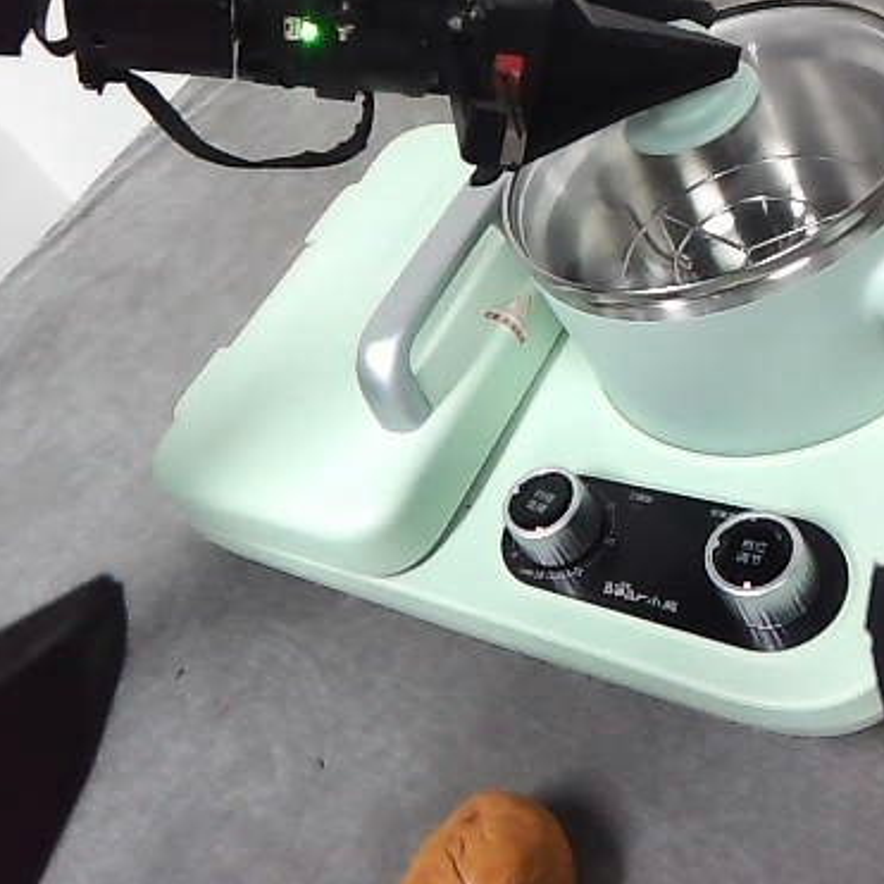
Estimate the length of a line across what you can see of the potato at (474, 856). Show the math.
Physical size ≈ 5.4 cm
Opposite edges: (413, 856), (573, 856)
Apparent size = 573 - 413 = 160 px
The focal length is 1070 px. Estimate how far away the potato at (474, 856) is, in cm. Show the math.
Depth = focal length * physical size / apparent size = 1070 * 5.4 / 160 = 36.1 cm
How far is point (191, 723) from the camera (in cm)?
50.4
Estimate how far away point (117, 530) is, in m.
0.628
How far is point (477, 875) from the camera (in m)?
0.345
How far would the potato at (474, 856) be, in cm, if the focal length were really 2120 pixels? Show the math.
Depth = focal length * physical size / apparent size = 2120 * 5.4 / 160 = 71.5 cm
